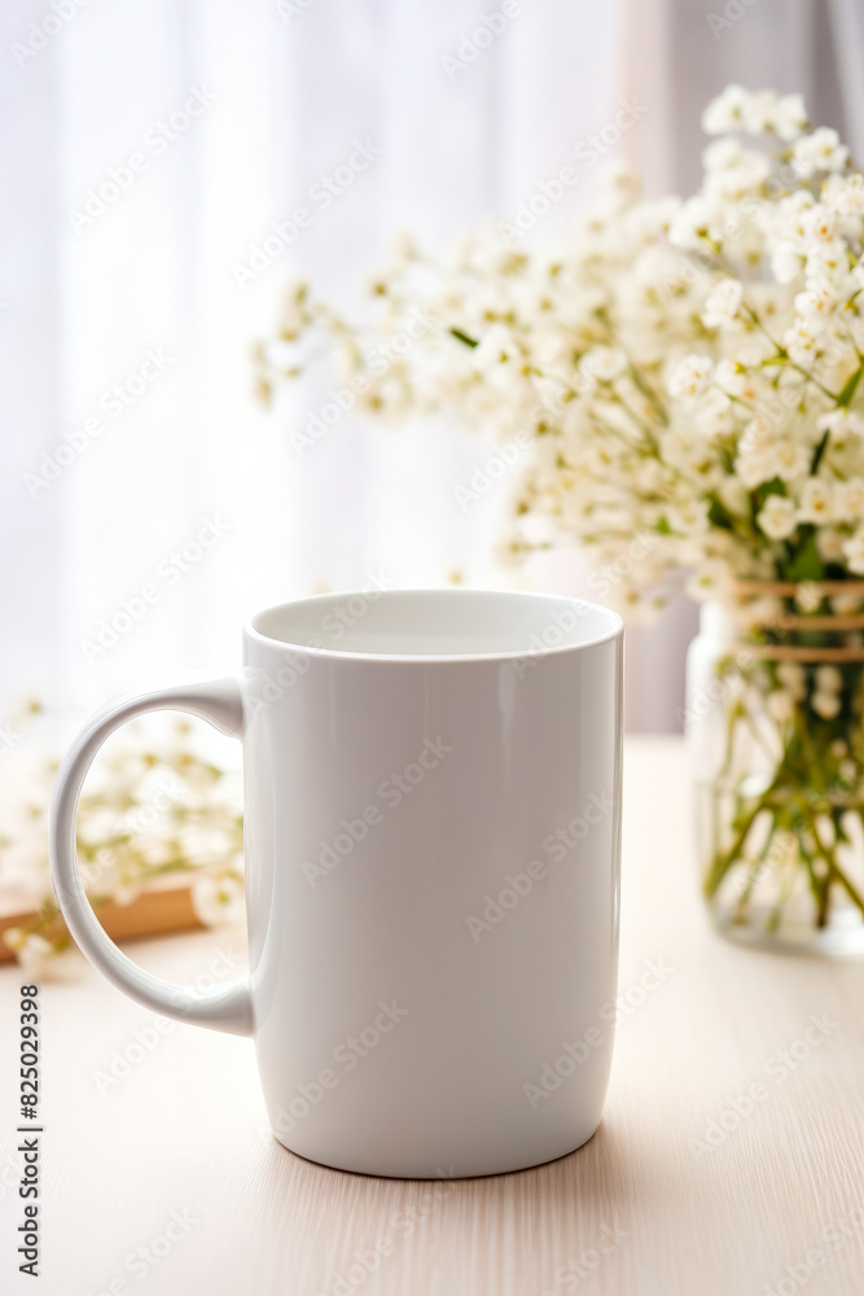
Q1. So how long's the mug rim (mm)? Tell me briefly.
A1. Probably 83 mm.

Q2. Hey, how wide's the mug handle (mm)? Tell me briefly.
A2. About 50 mm, judging by the image.

Q3. What is the distance between the camera and the mug rim (mm)? Tell me briefly.
A3. Maybe 427 mm.

